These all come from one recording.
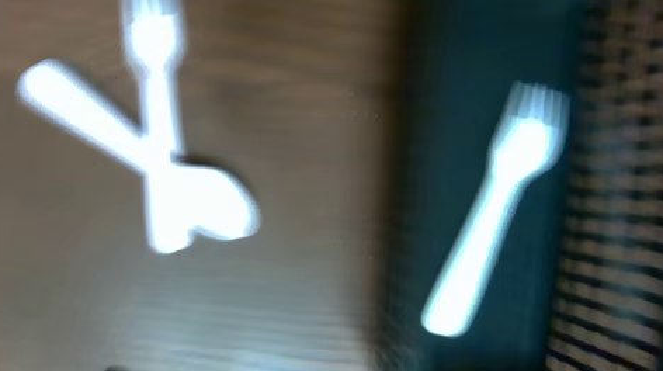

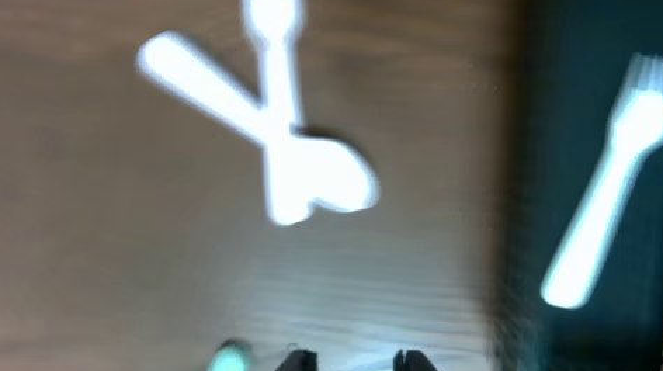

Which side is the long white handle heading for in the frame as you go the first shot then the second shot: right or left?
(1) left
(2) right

(2) right

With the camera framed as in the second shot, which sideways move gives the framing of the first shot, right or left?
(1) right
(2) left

(1) right

